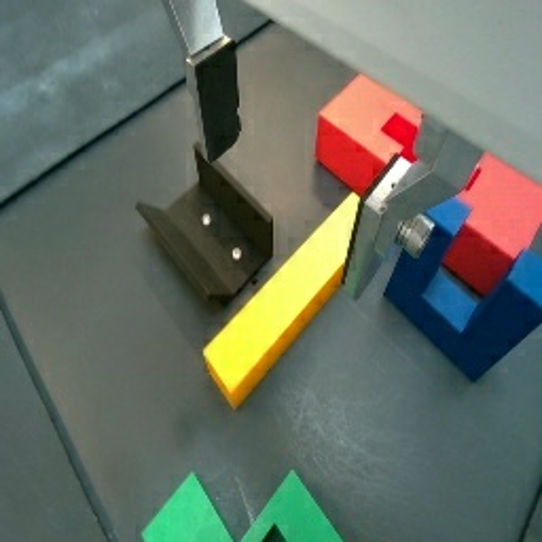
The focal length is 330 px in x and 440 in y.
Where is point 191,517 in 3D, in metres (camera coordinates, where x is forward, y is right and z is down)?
(0.231, -0.052, 0.131)

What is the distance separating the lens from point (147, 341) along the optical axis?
0.32 metres

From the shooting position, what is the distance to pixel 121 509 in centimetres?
26.1

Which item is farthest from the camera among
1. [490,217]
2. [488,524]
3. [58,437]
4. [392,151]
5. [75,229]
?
[75,229]

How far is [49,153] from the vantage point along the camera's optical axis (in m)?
0.42

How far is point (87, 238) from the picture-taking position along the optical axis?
37.7 centimetres

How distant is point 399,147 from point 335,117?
0.07m

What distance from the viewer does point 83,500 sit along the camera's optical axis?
25.5 centimetres

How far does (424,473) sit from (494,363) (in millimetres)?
90

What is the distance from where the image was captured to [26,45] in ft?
1.30

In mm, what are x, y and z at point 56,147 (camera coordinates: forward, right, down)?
(423, -270, -120)

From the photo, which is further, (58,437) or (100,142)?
(100,142)

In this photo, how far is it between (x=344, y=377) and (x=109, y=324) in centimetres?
23.3

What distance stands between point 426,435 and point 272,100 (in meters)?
0.37

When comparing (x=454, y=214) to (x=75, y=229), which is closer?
(x=454, y=214)

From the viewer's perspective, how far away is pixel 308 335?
0.32 meters

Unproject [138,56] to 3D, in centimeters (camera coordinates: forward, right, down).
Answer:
(46.7, -18.0, -23.0)

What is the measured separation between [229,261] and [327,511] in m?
0.20

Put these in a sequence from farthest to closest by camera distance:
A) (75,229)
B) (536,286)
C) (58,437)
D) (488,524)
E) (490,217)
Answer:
(75,229), (490,217), (58,437), (488,524), (536,286)

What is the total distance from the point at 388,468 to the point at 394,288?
12.4 cm

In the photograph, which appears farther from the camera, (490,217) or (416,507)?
(490,217)

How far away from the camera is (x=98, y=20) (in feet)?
1.44

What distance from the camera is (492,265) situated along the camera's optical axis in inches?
12.20
